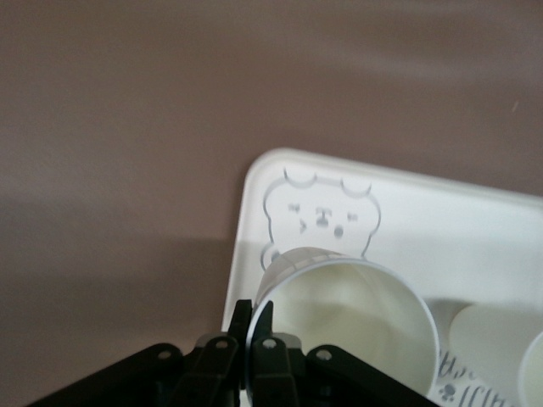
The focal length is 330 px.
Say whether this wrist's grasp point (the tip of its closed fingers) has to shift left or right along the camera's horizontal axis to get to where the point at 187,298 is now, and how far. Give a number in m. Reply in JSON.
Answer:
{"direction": "left", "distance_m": 0.058}

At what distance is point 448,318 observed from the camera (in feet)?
0.96

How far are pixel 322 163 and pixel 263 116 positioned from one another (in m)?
0.06

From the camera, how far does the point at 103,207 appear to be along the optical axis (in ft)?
0.83

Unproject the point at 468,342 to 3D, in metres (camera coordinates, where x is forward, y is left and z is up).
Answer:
(0.269, -0.161, -0.112)

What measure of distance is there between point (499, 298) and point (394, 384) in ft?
0.88

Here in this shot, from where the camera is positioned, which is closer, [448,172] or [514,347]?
[514,347]

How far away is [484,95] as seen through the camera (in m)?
0.31

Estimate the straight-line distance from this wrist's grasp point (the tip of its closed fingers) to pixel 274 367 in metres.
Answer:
0.06

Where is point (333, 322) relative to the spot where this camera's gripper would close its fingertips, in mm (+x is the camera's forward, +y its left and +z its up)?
(40, -47, -10)

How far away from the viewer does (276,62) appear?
10.91 inches

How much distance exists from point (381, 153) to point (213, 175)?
0.15 metres

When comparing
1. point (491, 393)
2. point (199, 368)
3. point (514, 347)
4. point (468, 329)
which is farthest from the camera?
point (491, 393)

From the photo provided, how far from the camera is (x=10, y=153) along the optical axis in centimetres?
24.3

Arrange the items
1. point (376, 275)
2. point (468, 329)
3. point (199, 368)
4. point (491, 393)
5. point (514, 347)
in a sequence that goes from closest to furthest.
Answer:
point (199, 368), point (376, 275), point (514, 347), point (468, 329), point (491, 393)

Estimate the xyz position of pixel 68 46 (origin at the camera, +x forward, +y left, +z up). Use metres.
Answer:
(0.252, 0.159, 0.125)

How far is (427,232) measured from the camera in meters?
0.29

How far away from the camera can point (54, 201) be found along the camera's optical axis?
24.7cm

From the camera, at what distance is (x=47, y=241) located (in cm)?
24.5

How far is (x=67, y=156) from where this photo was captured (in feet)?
0.82

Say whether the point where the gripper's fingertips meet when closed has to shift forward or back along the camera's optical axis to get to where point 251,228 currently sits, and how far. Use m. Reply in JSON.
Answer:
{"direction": "forward", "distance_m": 0.100}

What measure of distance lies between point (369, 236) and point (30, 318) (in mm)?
271

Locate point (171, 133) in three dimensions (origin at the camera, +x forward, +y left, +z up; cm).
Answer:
(26.2, 8.2, 5.9)

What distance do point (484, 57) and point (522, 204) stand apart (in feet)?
0.47

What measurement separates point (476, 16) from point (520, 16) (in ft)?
0.15

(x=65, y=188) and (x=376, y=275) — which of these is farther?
(x=65, y=188)

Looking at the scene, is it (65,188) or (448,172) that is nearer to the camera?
(65,188)
